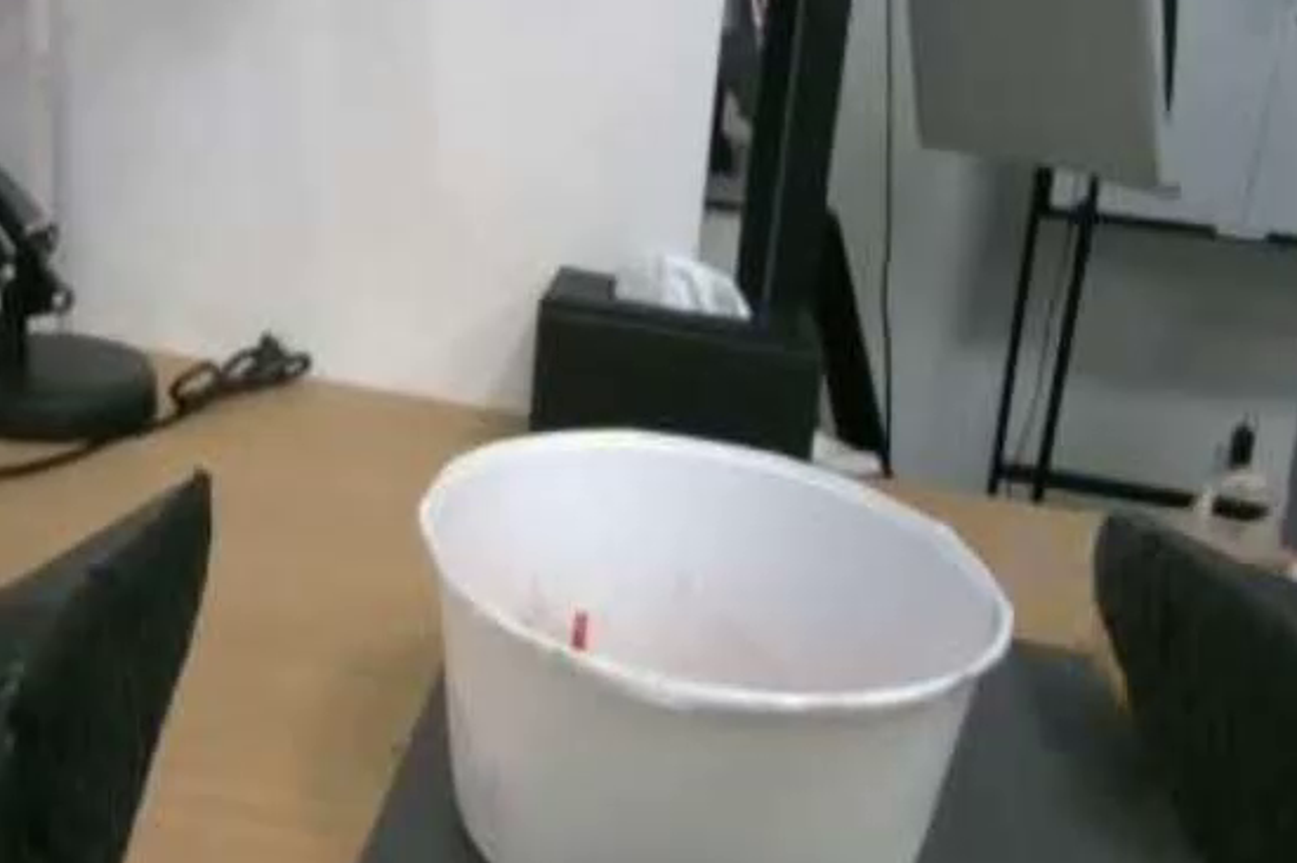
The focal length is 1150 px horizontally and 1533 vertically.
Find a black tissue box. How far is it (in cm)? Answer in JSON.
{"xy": [673, 364], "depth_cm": 79.5}
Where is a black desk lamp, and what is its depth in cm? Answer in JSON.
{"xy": [48, 385], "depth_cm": 78.1}
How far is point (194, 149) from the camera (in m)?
0.932
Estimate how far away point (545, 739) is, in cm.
39.1
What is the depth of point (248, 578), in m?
0.637
